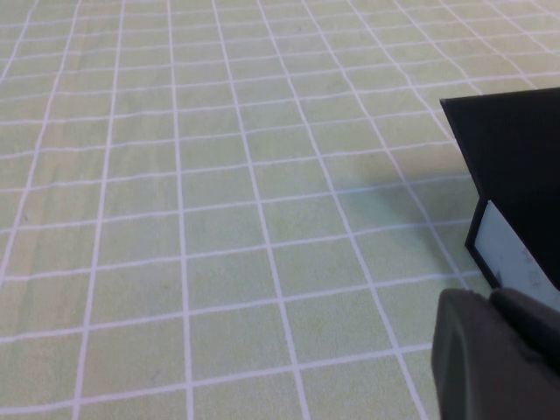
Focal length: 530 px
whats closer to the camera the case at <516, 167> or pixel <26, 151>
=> case at <516, 167>
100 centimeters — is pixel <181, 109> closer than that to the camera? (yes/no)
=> yes
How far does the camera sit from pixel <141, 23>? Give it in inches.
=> 21.6
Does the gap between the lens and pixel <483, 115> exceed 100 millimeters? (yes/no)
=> yes
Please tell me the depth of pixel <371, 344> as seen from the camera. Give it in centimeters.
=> 26.0
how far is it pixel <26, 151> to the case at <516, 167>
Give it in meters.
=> 0.323
